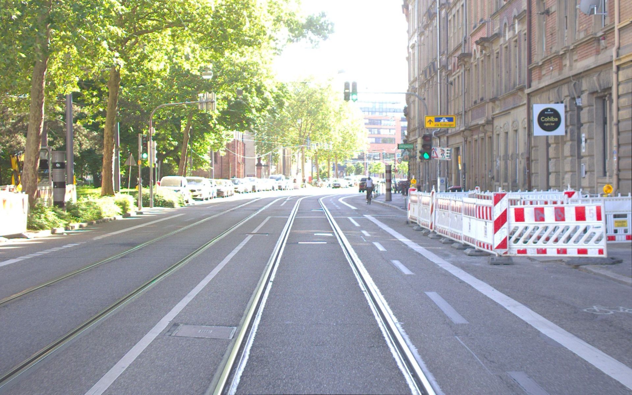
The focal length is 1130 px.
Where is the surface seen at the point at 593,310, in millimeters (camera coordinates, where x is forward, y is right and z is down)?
(12649, 3134, 1304)

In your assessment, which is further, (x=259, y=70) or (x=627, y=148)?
(x=259, y=70)

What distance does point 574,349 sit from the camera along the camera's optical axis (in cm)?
981

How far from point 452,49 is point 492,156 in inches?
575

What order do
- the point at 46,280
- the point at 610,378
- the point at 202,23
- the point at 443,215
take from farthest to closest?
the point at 202,23 > the point at 443,215 > the point at 46,280 > the point at 610,378

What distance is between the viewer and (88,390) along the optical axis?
7.96 metres

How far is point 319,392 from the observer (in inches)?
311

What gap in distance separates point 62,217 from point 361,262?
1407 centimetres

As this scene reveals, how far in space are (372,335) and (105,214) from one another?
28262 mm

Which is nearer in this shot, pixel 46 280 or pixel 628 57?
pixel 46 280

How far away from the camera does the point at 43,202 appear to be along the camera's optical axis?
3148cm

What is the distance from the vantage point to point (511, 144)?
43.9 m

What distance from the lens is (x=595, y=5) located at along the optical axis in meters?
28.1

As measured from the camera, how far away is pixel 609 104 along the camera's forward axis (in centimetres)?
2991

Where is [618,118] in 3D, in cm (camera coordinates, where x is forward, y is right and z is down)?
(2874, 776, -188)

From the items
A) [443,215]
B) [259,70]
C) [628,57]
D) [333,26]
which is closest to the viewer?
[628,57]

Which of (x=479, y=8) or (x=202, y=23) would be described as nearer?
(x=202, y=23)

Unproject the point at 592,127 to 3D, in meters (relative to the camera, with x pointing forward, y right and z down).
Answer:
(30.52, 7.56, -1.78)

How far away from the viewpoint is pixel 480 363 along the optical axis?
9084 millimetres

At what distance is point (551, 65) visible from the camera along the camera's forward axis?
1437 inches

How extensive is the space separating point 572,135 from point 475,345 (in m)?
25.1

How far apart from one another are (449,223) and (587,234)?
686 cm

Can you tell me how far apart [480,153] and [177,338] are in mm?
43627
